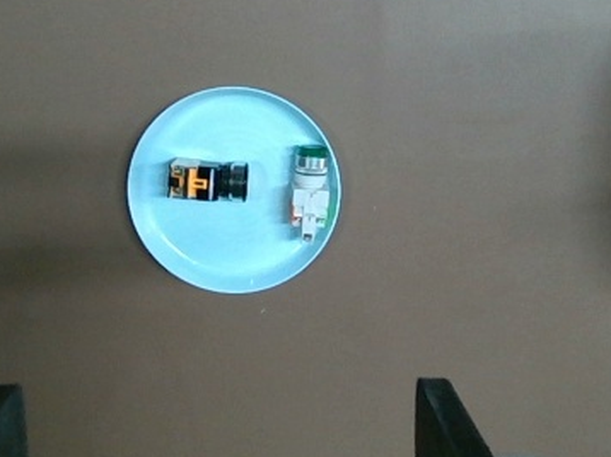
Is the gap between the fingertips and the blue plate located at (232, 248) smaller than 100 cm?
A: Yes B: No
A
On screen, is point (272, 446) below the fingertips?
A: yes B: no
A
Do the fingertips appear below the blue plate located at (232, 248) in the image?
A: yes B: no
A
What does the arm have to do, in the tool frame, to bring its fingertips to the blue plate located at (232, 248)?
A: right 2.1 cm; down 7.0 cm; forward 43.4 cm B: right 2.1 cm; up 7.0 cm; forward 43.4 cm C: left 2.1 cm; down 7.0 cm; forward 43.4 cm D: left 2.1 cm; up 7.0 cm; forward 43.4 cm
C
